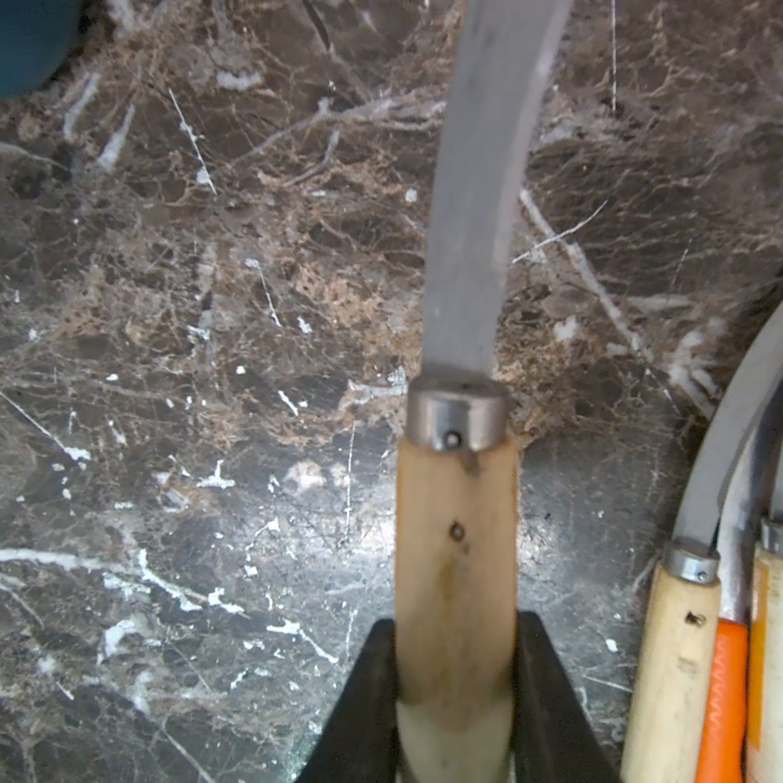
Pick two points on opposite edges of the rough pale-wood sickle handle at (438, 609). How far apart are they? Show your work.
Real size ≈ 2.0 cm
Endpoints: (395, 609), (515, 610)
Size in the image = √((515 − 395)² + (610 − 609)²) = 120 px
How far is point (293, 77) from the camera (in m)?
0.146
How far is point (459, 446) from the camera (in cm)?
6.5
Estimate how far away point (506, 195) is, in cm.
6.5
